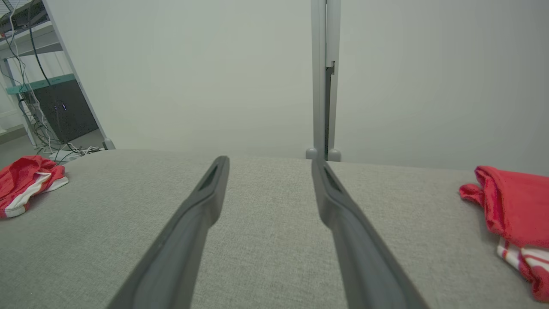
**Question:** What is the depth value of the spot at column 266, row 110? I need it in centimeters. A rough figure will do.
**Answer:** The camera is 66 centimeters from the spot at column 266, row 110.

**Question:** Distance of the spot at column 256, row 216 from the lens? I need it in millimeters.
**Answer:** Roughly 260 millimeters from the viewpoint.

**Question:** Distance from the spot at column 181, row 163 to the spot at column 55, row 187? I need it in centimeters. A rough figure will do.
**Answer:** Straight line: 23 centimeters.

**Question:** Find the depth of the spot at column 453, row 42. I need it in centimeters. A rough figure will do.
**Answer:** Estimated at 44 centimeters.

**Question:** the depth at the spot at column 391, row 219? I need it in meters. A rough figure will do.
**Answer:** Approximately 0.24 meters.

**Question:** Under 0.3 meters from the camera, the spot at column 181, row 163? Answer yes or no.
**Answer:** no

